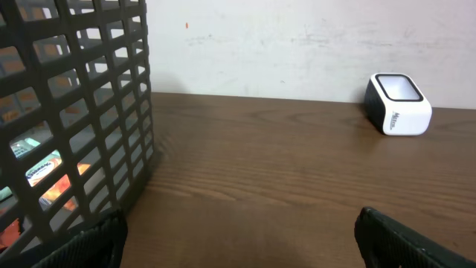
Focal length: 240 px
Where is the basket @ x=97, y=112 left-right relative to the gripper fingers, and how far, in mm? -> Left by 119 mm.
Forward gap along the gripper's axis between gripper tips and the basket @ x=97, y=112, in mm? -> About 119 mm.
